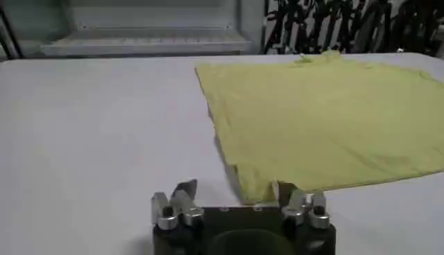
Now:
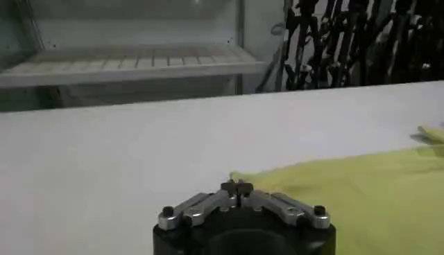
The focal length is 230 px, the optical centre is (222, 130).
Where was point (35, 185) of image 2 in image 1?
[89, 84]
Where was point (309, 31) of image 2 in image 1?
[294, 17]
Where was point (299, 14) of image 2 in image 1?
[287, 2]
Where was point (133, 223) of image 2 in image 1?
[136, 96]
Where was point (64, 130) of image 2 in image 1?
[100, 67]
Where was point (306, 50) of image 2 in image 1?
[292, 34]
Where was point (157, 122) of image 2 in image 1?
[155, 66]
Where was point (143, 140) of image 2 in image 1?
[146, 72]
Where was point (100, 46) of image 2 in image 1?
[121, 28]
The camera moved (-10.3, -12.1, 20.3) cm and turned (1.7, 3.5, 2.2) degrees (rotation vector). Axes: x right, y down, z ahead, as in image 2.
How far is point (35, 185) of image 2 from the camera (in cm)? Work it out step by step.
Match in image 1: (89, 84)
Lens distortion: small
Corrected for the turn = (89, 84) rotated by (-1.7, -3.5, -2.2) degrees = (69, 95)
Disparity in y = 95 - 185 = -90 px
Pixels from centre = 95 - 130 = -35 px
Depth = (focal length * move down - pixels from centre * move ahead) / disparity = (230 * (-12.1) - (-35) * 20.3) / (-90) = (-2783 - (-710.5)) / (-90) = -2072.5 / (-90) = 23.0 cm
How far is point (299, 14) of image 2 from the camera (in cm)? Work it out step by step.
Match in image 1: (287, 2)
Lens distortion: small
Corrected for the turn = (287, 2) rotated by (-1.7, -3.5, -2.2) degrees = (267, 11)
Disparity in x = 267 - 299 = -32 px
Pixels from centre = 267 - 222 = 45 px
Depth = (focal length * move right - pixels from centre * move ahead) / disparity = (230 * (-10.3) - 45 * 20.3) / (-32) = (-2369 - 913.5) / (-32) = -3282.5 / (-32) = 102.6 cm
